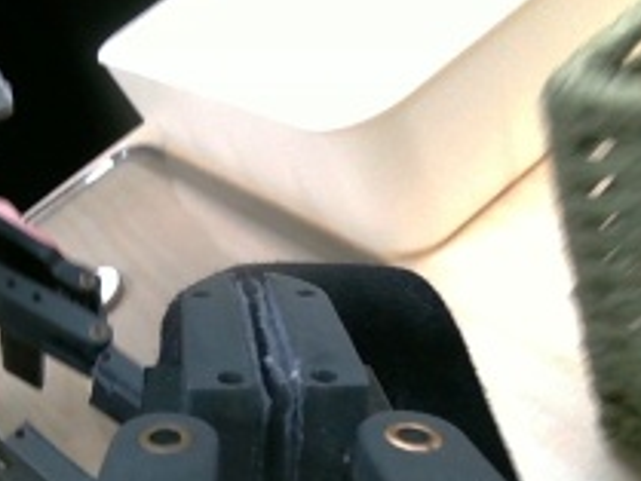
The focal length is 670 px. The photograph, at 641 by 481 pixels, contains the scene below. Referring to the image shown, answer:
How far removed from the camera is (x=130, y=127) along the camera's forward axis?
136.3cm

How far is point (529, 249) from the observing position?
10.84 inches

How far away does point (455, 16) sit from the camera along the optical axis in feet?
1.358

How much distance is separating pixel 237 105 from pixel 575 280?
17.6cm

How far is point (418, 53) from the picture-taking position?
404mm

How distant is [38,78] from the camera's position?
1210 millimetres

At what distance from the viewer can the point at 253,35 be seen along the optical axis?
1.507 ft

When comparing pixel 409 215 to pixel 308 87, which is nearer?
pixel 409 215

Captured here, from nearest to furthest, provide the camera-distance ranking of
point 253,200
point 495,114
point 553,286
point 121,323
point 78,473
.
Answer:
point 78,473 < point 553,286 < point 495,114 < point 121,323 < point 253,200

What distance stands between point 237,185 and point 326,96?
73mm

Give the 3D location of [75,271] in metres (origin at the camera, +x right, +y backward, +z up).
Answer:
(-0.082, -0.214, -0.010)

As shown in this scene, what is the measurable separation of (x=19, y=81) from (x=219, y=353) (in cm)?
127.2

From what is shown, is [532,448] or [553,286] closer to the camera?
[532,448]

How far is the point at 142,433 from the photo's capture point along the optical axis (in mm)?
67

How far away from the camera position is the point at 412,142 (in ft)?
0.844

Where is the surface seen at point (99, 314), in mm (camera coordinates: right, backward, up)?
(-74, -214, -25)

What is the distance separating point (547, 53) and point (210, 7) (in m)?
0.282

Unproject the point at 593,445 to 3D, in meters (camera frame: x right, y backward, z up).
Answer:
(0.078, -0.207, -0.060)

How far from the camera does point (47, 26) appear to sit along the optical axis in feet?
3.924

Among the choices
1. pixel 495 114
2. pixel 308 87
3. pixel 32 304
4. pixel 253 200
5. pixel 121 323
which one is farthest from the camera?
pixel 308 87

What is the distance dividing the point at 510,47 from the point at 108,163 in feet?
1.057

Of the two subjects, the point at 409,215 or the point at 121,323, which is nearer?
the point at 409,215

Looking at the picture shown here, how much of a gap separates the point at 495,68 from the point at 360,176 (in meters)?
0.062
